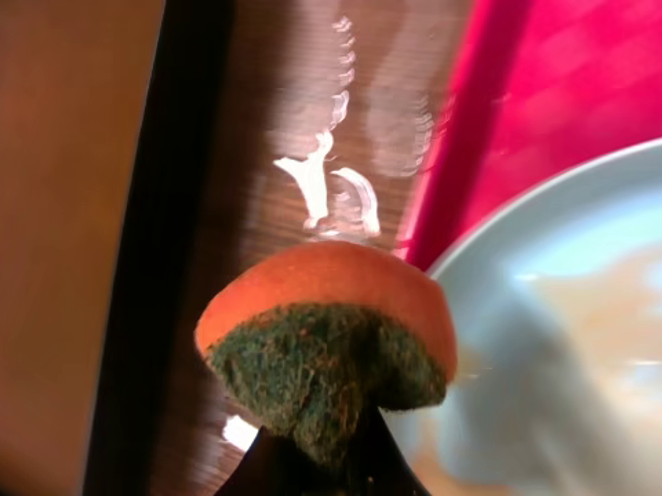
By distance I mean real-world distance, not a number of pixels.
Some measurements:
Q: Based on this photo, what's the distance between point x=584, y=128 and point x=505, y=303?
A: 56 millimeters.
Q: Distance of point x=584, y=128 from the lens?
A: 129 millimeters.
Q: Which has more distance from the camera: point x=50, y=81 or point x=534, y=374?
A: Point x=50, y=81.
